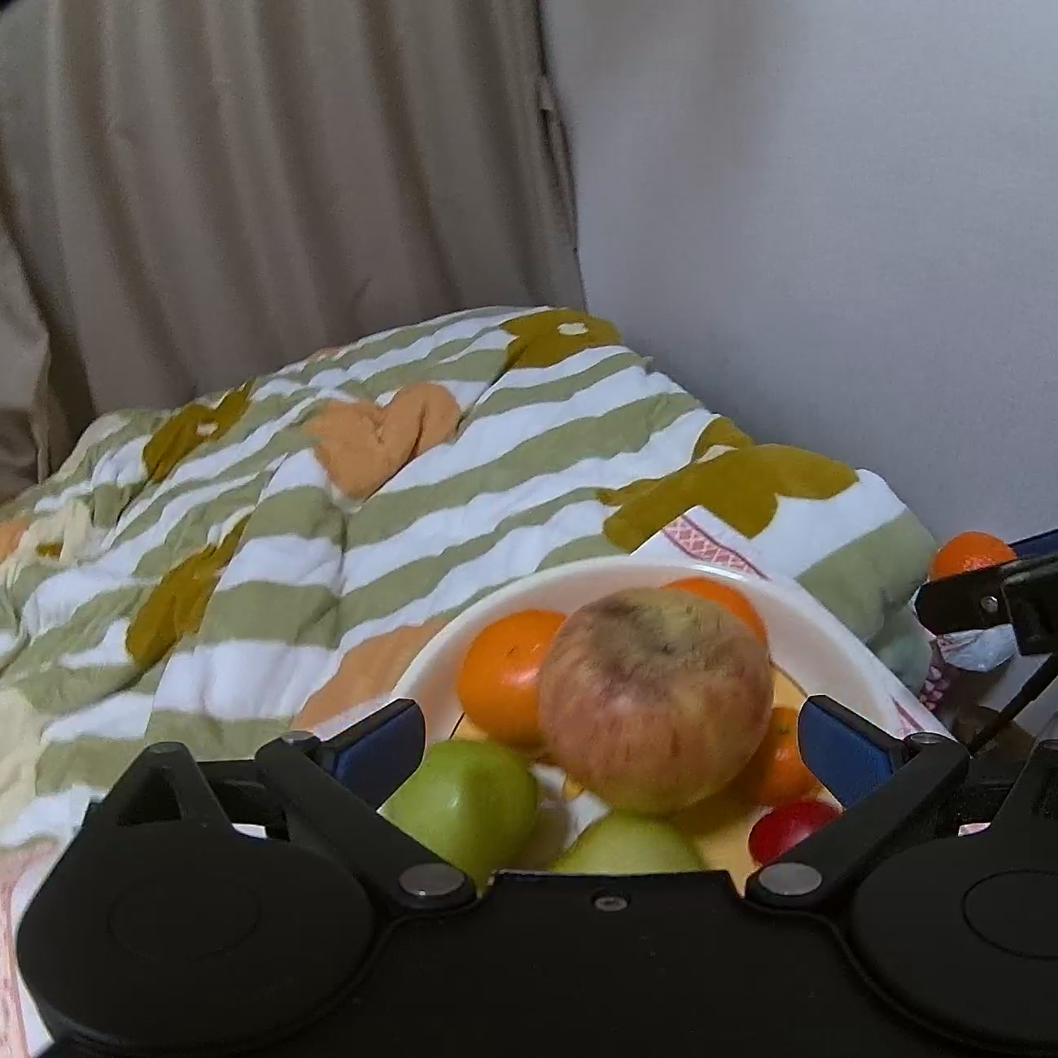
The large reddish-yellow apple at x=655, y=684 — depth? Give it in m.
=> 0.156 m
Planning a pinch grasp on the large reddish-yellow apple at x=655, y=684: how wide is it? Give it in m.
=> 0.066 m
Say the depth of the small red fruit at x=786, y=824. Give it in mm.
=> 190 mm
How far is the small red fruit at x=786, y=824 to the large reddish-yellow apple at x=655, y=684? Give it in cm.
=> 8.3 cm
